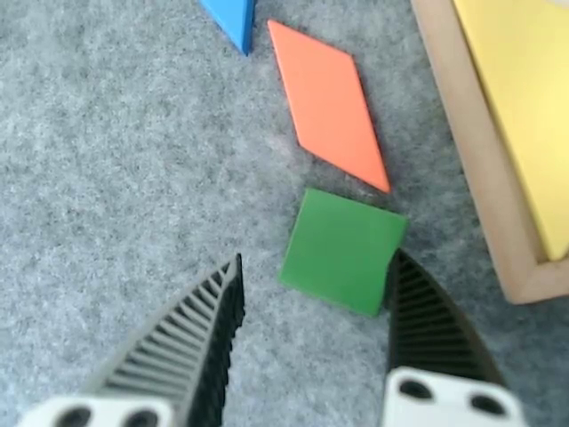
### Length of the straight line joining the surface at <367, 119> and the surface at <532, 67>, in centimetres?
roughly 5 centimeters

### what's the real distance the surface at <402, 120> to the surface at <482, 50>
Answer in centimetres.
Around 3 centimeters, point to point.

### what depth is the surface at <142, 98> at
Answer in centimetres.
It's 17 centimeters away.

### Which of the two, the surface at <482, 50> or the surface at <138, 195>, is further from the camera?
the surface at <138, 195>

